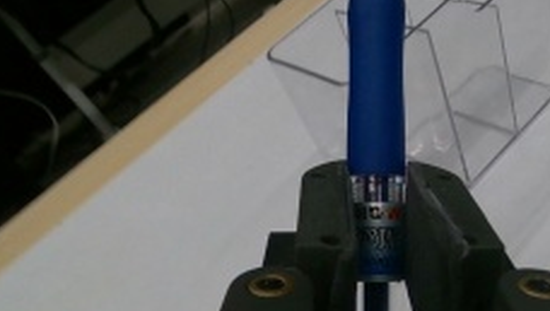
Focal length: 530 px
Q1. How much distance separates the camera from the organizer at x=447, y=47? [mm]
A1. 216 millimeters

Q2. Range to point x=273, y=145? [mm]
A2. 366 millimeters

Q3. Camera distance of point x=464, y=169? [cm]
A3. 25.7 centimeters

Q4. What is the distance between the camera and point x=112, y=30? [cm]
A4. 162.2 centimeters

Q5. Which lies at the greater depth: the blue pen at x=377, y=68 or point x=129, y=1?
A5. Point x=129, y=1

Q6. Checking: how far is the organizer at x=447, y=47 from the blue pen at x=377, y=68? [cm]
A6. 13.9 centimeters

